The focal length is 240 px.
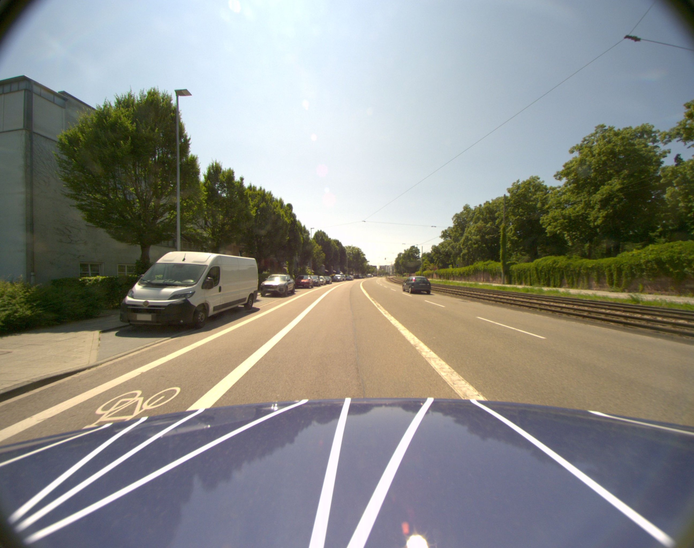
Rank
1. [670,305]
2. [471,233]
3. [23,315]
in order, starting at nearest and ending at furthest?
[23,315], [670,305], [471,233]

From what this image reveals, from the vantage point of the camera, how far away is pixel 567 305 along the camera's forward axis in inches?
446

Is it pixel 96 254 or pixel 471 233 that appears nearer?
pixel 96 254

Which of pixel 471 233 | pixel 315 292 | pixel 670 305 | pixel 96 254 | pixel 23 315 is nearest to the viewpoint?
pixel 23 315

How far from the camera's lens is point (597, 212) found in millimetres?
21848

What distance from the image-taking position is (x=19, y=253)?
38.8 ft

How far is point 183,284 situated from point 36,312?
146 inches

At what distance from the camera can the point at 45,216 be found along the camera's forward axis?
12365mm

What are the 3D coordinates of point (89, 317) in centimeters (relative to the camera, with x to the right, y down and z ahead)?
(-853, 134, 803)

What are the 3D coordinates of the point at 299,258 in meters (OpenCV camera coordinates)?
(-10.18, -3.78, 50.68)

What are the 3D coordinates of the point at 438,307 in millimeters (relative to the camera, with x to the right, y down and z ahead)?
(4052, 1377, 10891)

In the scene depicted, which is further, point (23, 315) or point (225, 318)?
point (225, 318)

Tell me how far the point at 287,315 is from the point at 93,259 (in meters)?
13.4

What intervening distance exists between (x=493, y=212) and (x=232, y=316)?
4981cm

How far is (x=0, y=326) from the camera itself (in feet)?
19.5

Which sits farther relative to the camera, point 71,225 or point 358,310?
point 71,225

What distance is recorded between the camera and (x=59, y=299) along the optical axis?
23.7 feet

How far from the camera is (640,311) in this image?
977 centimetres

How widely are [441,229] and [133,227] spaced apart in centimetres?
6944

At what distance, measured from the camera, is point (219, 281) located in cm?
871

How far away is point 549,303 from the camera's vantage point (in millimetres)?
12270

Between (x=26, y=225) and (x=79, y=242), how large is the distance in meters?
2.09

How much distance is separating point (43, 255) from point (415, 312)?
18.4 m
